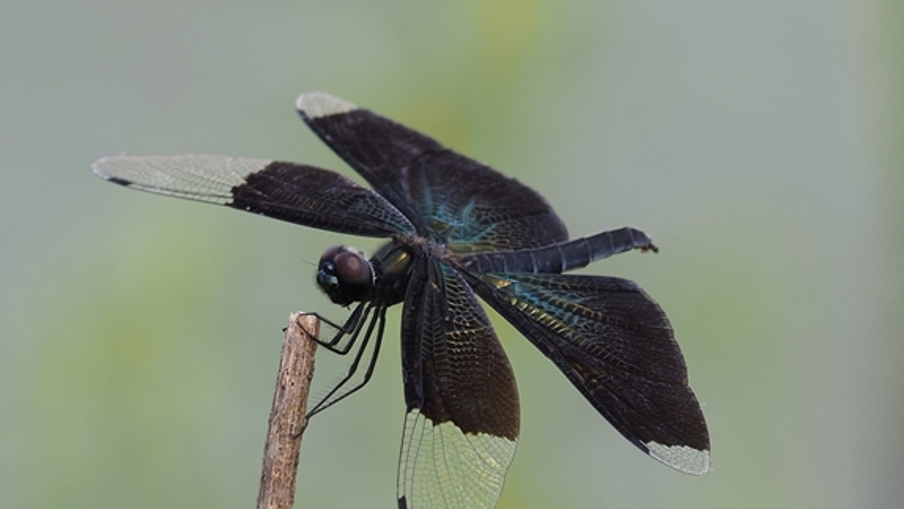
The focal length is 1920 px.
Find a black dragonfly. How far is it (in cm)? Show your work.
Pixel: (441, 303)
Endpoints: (107, 158), (703, 471)
Apparent size = sqrt((703 - 107)**2 + (471 - 158)**2) = 673 px
Actual size ~ 6.9 cm
Distance = focal length * actual size / apparent size = 1920 * 6.9 / 673 = 19.7 cm
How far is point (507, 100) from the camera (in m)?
0.255
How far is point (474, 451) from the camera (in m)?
0.193
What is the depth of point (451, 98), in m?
0.256
